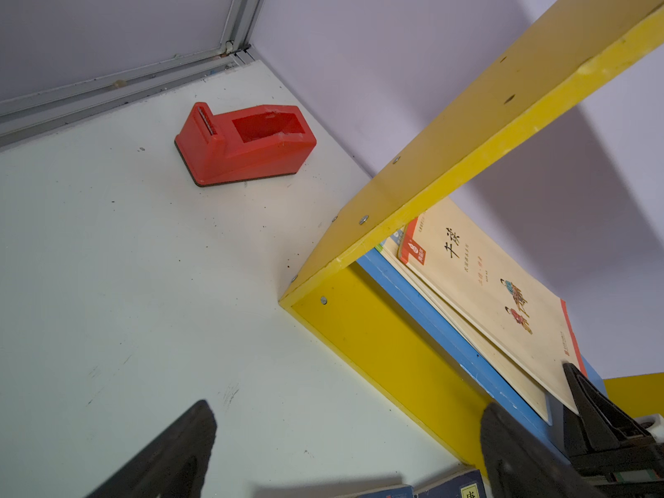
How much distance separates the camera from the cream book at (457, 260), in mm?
around 301mm

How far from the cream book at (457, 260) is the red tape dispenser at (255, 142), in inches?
around 10in

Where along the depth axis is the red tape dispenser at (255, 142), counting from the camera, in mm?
around 319mm

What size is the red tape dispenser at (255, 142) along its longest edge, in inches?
around 6in

